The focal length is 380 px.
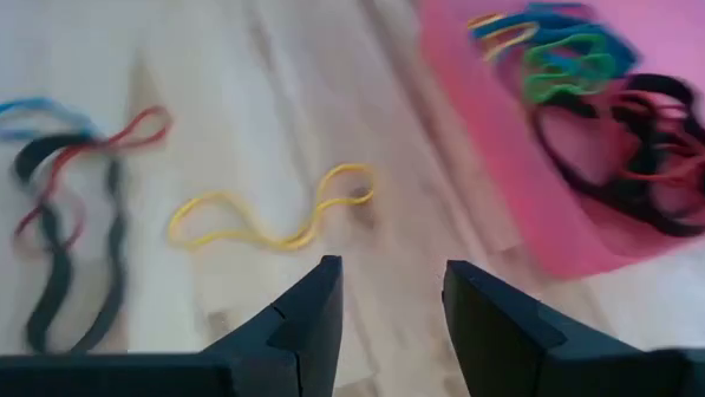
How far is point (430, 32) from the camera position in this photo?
304mm

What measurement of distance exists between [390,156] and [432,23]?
0.378 feet

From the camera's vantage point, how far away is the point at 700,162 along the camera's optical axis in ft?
0.83

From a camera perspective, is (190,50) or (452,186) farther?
(190,50)

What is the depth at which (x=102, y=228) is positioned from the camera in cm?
24.7

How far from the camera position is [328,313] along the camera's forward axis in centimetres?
8.0

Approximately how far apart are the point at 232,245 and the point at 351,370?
105mm

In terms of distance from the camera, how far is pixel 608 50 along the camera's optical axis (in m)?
0.30

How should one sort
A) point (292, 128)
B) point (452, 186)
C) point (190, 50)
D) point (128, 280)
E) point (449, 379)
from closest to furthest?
point (449, 379), point (128, 280), point (452, 186), point (292, 128), point (190, 50)

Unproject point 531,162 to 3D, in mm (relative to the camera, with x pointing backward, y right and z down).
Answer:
(-217, 103, -21)

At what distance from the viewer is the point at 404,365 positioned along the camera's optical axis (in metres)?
0.21

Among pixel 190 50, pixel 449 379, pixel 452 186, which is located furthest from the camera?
pixel 190 50

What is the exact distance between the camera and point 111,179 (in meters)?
0.26

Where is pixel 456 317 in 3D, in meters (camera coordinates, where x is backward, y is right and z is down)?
(-0.091, 0.025, 0.029)

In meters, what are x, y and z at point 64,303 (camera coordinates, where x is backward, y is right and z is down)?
(-0.226, -0.169, 0.061)

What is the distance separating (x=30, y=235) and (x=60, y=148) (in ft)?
0.21

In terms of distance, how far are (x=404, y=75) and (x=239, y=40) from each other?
0.14 meters

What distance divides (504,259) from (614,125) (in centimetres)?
14.8

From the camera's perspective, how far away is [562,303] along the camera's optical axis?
9.02 inches

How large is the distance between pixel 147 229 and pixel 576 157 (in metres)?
0.30

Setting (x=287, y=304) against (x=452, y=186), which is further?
(x=452, y=186)

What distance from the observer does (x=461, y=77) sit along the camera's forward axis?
0.891 ft

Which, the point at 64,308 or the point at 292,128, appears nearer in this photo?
the point at 64,308
